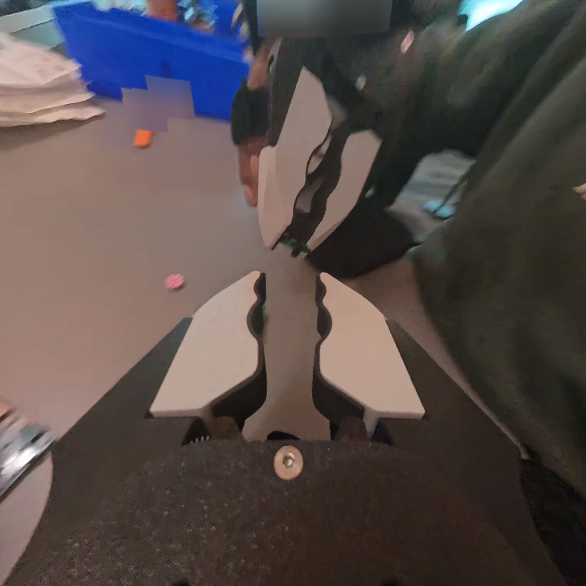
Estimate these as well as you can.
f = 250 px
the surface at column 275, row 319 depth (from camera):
23 centimetres.
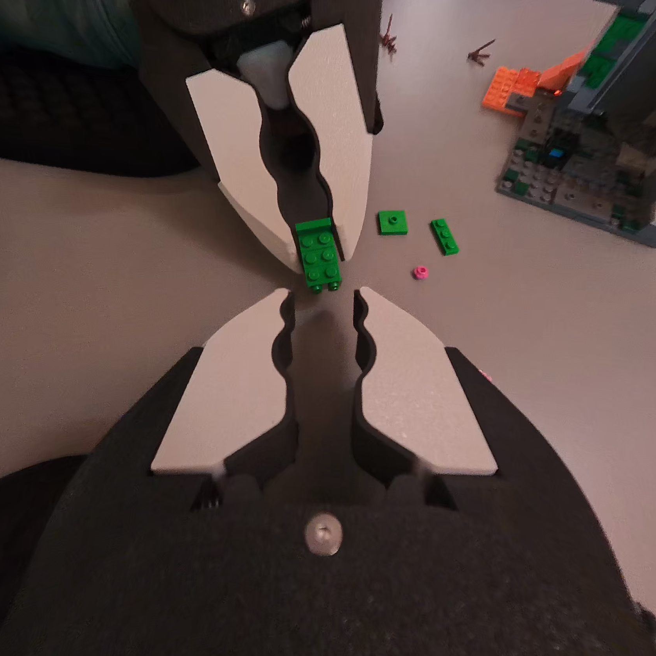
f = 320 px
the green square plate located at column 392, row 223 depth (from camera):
18 centimetres.
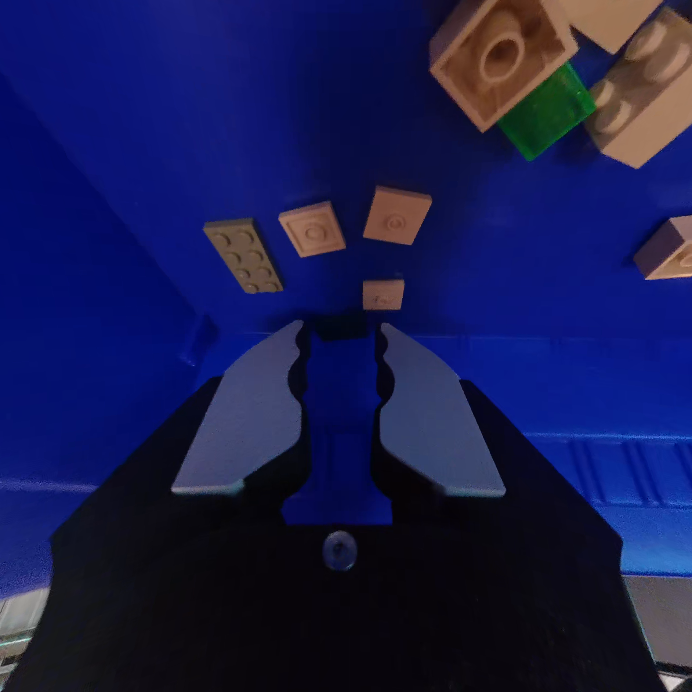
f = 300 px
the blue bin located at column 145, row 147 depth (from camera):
7 centimetres.
